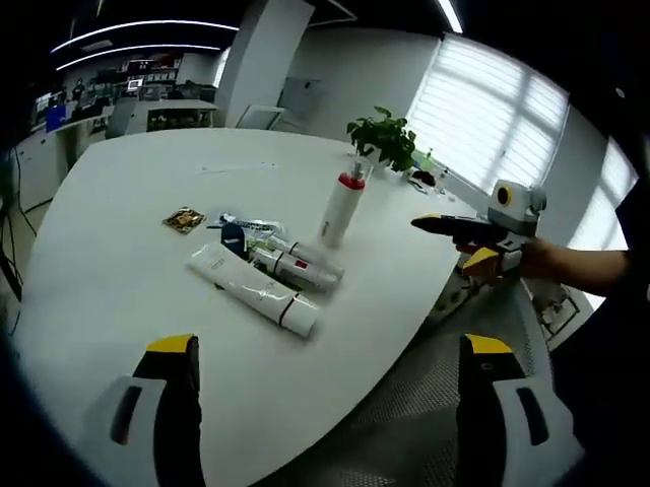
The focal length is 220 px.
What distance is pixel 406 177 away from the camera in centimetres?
126.1

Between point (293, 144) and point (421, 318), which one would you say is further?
point (293, 144)

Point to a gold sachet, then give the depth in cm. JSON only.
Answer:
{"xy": [184, 219], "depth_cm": 31.3}

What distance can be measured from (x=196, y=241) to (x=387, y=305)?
320 mm

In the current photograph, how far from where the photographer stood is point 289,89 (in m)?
3.041

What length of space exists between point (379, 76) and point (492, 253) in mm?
3038

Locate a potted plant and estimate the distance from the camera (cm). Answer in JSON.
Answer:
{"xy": [385, 139], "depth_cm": 90.9}

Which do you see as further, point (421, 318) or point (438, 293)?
point (438, 293)

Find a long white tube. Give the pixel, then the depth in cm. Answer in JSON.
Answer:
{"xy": [253, 290], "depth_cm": 23.7}

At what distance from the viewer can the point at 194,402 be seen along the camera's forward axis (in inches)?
1.98

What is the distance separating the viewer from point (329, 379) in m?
0.201

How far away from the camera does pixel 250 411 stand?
0.475 feet

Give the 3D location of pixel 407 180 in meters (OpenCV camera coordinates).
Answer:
(0.490, -0.395, 1.249)

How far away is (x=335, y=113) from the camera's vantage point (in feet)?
8.936

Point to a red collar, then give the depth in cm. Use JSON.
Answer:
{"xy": [351, 182], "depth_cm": 32.9}

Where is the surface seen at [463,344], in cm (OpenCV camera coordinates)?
(7.4, 5.6, 9.2)

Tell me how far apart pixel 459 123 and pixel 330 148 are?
70.79 inches

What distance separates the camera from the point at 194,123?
2451 mm

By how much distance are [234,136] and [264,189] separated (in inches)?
22.35

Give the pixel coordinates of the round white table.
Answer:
[123,326]

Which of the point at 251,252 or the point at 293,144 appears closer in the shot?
the point at 251,252

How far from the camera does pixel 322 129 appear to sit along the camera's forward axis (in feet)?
9.657

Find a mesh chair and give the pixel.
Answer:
(427, 397)
